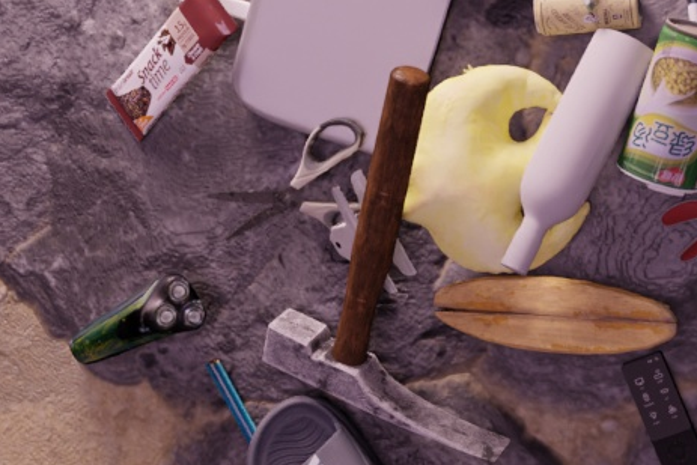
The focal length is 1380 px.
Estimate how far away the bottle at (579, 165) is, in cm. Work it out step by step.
Edges: (632, 36), (513, 273)
Physical span parallel to the image plane ~ 20.3 cm
Span in the image = sqrt((632 - 513)**2 + (273 - 36)**2) = 265 px
Distance = focal length * physical span / span in the image = 1380 * 20.3 / 265 = 105.7 cm
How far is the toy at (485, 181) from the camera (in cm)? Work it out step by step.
Edges: (495, 64), (495, 273)
Physical span parallel to the image plane ~ 16.7 cm
Span in the image = 273 - 64 = 209 px
Distance = focal length * physical span / span in the image = 1380 * 16.7 / 209 = 110.3 cm
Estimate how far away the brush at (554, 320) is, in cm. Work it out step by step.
Edges: (433, 303), (677, 326)
Physical span parallel to the image plane ~ 19.6 cm
Span in the image = sqrt((677 - 433)**2 + (326 - 303)**2) = 245 px
Distance = focal length * physical span / span in the image = 1380 * 19.6 / 245 = 110.4 cm
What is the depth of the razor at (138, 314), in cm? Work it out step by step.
Edges: (70, 343), (202, 299)
Physical span parallel to the image plane ~ 12.3 cm
Span in the image = sqrt((202 - 70)**2 + (343 - 299)**2) = 139 px
Distance = focal length * physical span / span in the image = 1380 * 12.3 / 139 = 122.1 cm
